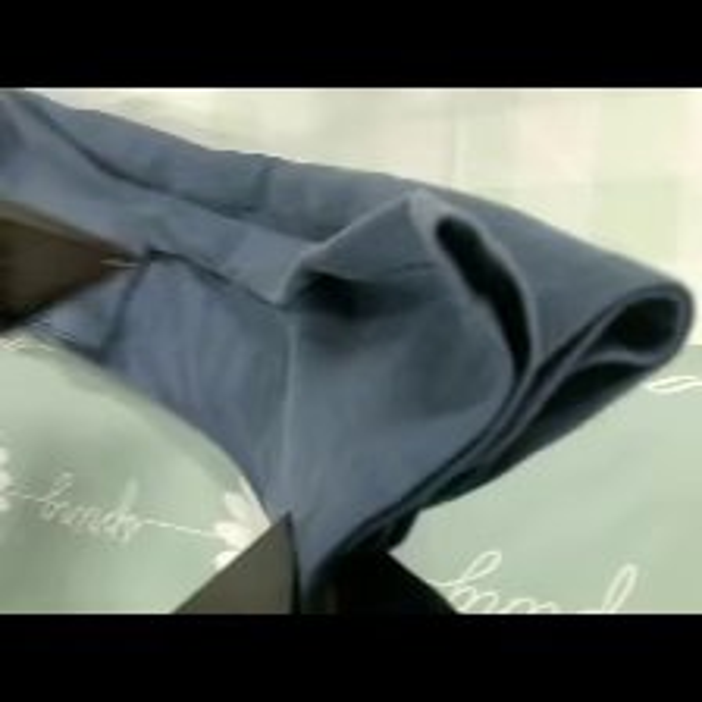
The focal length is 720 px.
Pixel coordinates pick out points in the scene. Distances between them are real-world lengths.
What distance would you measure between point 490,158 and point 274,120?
0.471ft

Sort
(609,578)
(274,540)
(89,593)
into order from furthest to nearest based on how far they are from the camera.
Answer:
1. (89,593)
2. (609,578)
3. (274,540)

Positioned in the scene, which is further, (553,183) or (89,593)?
(89,593)

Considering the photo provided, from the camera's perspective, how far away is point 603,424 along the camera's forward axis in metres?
0.352

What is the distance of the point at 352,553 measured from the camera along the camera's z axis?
0.159 meters

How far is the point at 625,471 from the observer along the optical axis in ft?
1.138

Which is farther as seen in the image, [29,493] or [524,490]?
[29,493]

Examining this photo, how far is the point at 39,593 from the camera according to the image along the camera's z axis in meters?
0.530

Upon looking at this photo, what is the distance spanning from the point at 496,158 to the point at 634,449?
0.545ft

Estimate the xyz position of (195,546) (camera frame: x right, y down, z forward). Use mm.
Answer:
(-71, 102, 466)

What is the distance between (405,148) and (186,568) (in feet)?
0.964

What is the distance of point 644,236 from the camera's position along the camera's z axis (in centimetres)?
34.6

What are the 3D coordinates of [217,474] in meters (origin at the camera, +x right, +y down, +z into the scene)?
(-0.056, 0.054, 0.460)

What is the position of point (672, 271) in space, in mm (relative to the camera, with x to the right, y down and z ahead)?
(173, -56, 340)

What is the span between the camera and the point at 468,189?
39.0 cm

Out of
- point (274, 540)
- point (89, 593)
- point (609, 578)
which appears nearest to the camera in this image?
point (274, 540)

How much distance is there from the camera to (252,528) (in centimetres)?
44.5

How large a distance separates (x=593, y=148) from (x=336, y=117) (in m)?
0.150

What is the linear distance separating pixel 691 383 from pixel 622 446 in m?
0.042

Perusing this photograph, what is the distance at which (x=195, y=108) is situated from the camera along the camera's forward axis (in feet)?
1.585

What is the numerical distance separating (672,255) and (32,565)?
0.466m

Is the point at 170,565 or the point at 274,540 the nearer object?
the point at 274,540

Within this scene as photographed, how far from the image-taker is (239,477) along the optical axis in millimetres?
451
